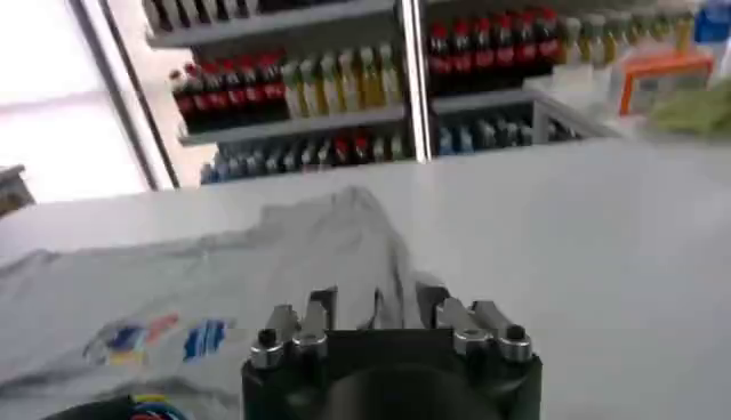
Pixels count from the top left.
Operator: What is the depth value of the T-shirt at (310, 257) (mm)? Number only.
Robot: 453
Operator: Quick one: pixel (49, 345) nearer the lens than pixel (291, 176)?
Robot: Yep
Operator: Please give distance of pixel (418, 136) from the T-shirt at (310, 257). (Unit: mm) Number only.
Robot: 956
Operator: Depth of pixel (385, 77) from the viewer (mm)? Number only.
Robot: 1324
